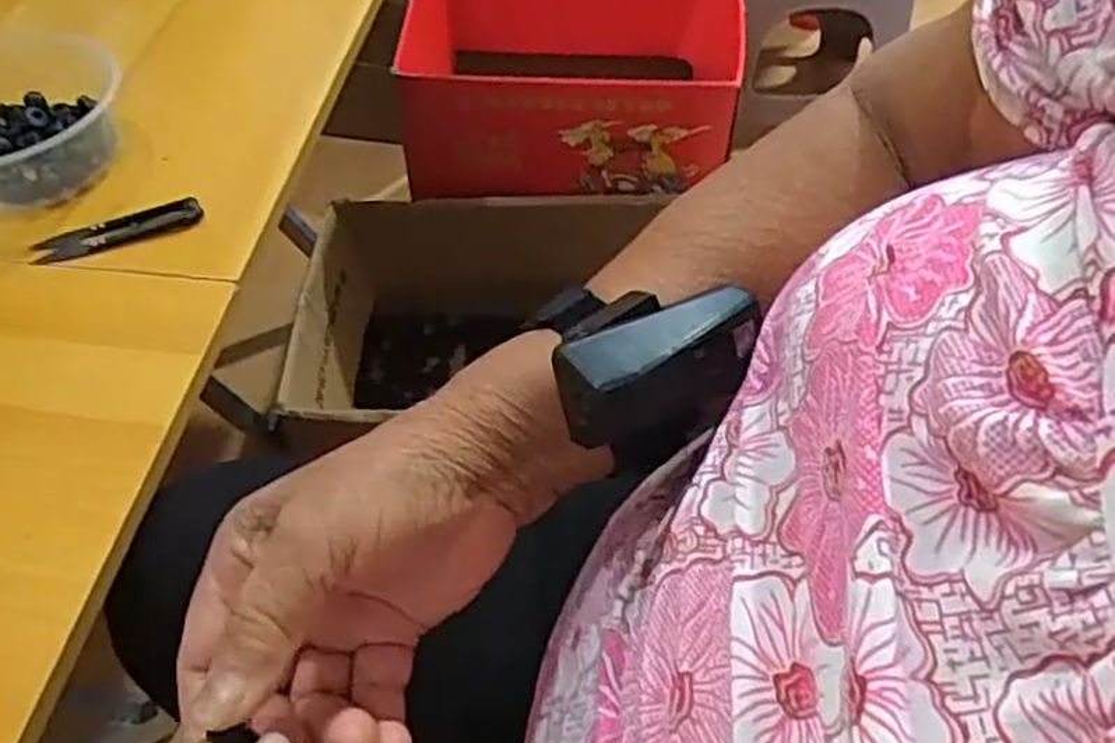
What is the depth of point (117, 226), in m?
0.533
